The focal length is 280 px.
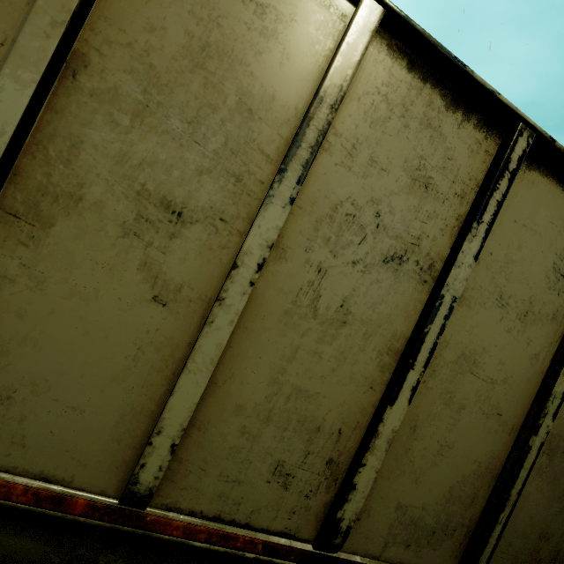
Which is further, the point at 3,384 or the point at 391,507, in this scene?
the point at 391,507

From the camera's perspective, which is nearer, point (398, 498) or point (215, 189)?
point (215, 189)

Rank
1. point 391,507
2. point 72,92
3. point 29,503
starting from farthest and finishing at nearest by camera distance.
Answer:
point 391,507 > point 29,503 > point 72,92

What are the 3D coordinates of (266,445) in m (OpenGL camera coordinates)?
(-0.09, -0.92, -1.58)

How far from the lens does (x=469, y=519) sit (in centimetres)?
197

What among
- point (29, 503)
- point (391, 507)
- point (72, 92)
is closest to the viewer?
point (72, 92)

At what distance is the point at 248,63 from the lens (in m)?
1.38

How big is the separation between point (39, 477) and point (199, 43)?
2192mm

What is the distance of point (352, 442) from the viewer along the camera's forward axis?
171 cm

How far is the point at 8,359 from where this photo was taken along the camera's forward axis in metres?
1.27

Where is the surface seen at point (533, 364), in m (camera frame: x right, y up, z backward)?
(1.76, -0.58, -1.97)

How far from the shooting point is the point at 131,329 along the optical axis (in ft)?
4.51

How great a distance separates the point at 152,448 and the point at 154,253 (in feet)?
3.10

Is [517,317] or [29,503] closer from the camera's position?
[29,503]

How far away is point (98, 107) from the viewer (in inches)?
49.7

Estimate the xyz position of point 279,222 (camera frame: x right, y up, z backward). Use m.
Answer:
(-0.01, 0.30, -1.41)

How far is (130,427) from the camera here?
1415 millimetres

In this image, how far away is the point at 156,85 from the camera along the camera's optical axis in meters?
1.30

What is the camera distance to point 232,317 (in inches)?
55.1

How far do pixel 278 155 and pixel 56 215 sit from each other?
1.07 m

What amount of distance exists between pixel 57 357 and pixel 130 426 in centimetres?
48

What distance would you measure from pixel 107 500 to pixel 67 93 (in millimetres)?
1926

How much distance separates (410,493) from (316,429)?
0.84 meters
